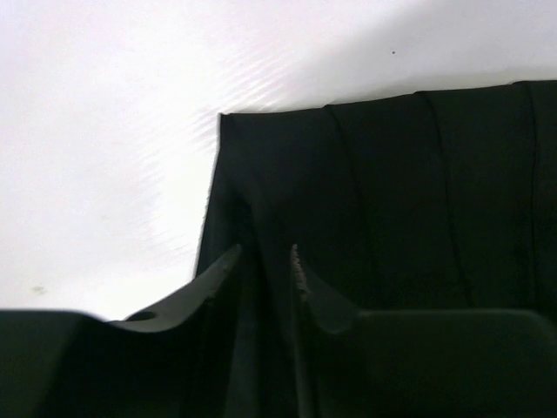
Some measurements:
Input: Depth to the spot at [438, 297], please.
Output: about 7.3 in
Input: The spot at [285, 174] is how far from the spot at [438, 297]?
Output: about 4.2 in
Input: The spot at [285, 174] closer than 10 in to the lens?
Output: yes
